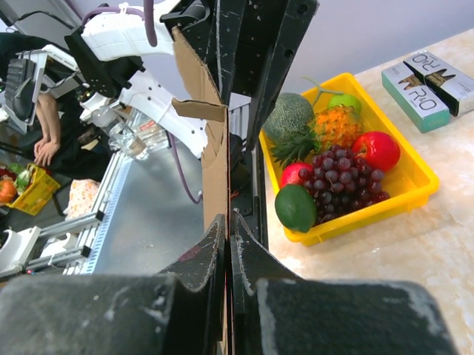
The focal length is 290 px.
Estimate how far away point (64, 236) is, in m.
0.927
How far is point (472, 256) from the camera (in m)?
0.404
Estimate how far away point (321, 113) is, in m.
0.570
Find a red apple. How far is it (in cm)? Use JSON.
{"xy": [375, 146], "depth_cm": 48.9}
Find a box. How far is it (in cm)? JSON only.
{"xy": [425, 109], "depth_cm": 53.7}
